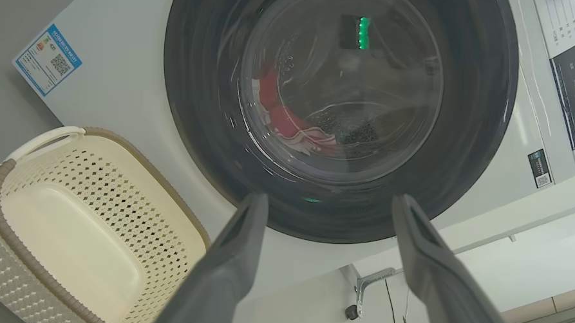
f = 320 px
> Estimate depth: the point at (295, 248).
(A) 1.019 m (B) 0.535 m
B
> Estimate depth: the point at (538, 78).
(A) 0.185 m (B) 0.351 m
B
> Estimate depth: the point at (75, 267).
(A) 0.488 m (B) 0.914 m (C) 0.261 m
A
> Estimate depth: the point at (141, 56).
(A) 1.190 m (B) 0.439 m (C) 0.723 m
B
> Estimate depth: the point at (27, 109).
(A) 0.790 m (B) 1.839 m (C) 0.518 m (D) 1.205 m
C
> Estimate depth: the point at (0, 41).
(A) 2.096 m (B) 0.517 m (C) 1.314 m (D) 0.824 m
B
